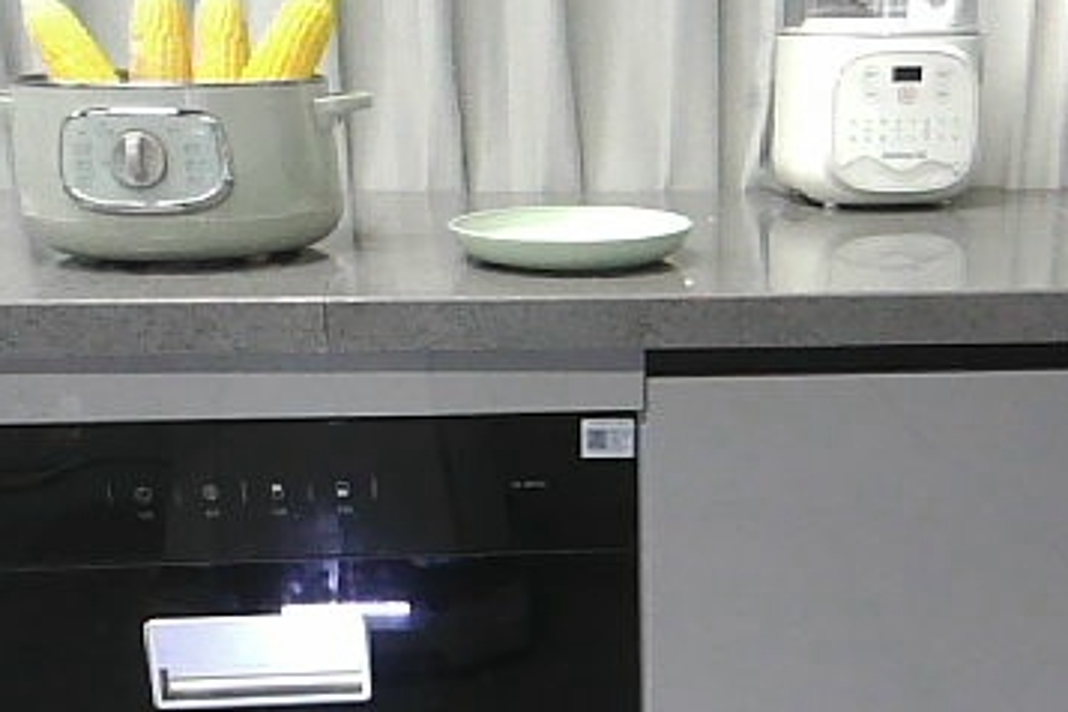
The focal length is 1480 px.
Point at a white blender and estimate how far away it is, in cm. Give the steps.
Pixel: (875, 55)
Edge pixels: (776, 52), (979, 52)
Apparent size = 979 − 776 = 203 px
Actual size ≈ 19.6 cm
Depth = focal length × actual size ÷ apparent size = 1480 × 19.6 ÷ 203 = 142.9 cm
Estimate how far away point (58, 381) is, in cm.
106.6
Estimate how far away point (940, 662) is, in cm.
123.0
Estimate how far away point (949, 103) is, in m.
1.450
